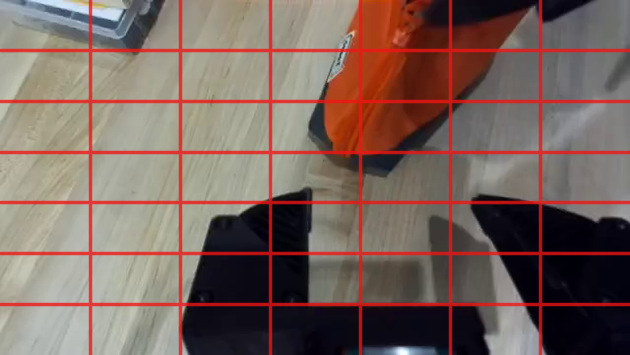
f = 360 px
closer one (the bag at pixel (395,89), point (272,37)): the bag at pixel (395,89)
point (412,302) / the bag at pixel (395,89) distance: 15.6 centimeters
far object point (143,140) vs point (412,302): point (143,140)
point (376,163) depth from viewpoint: 28.0 centimeters
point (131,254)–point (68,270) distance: 5.0 centimeters
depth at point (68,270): 28.0 centimeters
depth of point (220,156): 30.3 centimeters
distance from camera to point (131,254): 28.2 centimeters
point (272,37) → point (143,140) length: 14.8 centimeters
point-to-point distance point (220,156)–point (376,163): 13.0 centimeters
